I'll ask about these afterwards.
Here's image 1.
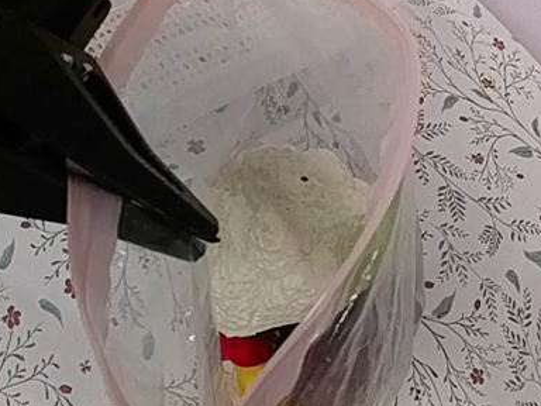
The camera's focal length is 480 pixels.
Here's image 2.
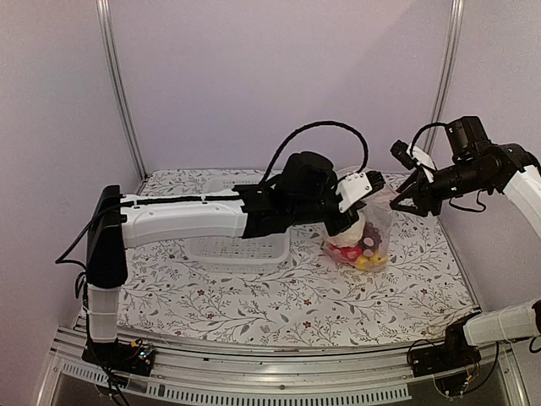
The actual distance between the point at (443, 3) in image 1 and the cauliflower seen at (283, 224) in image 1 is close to 46.6 centimetres.
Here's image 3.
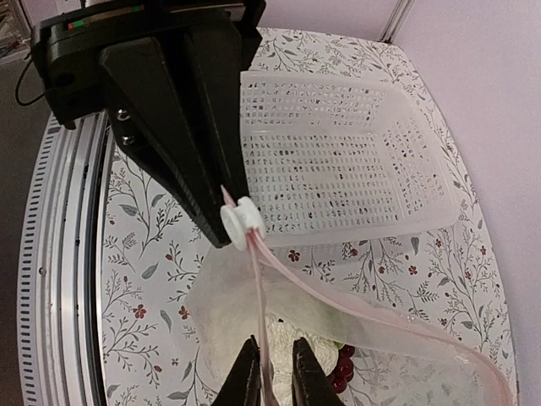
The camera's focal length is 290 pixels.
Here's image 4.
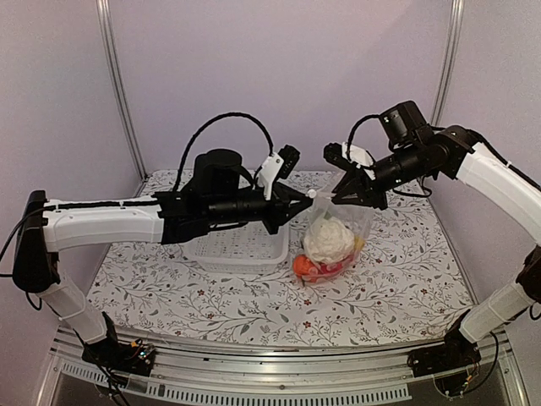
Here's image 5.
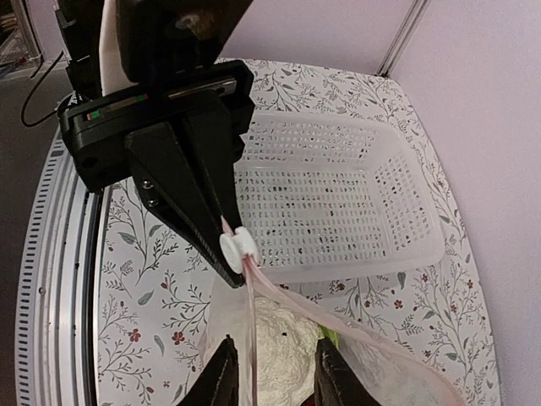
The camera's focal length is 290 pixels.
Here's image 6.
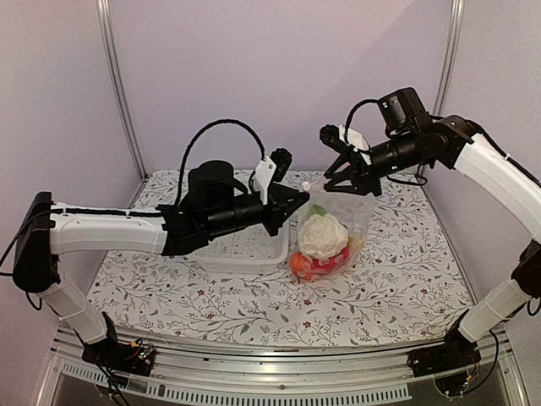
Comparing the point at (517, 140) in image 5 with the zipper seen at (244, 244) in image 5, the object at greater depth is the point at (517, 140) in image 5.
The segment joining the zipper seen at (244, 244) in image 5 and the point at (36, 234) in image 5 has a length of 46.9 centimetres.
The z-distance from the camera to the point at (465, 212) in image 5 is 54.6 centimetres.
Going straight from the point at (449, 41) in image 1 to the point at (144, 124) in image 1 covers 36.3 centimetres.
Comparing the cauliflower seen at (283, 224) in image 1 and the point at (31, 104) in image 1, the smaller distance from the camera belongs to the point at (31, 104) in image 1.
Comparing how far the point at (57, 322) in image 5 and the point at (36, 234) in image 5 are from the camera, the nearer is the point at (57, 322) in image 5.
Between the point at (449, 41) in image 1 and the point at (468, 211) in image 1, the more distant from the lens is the point at (449, 41) in image 1.
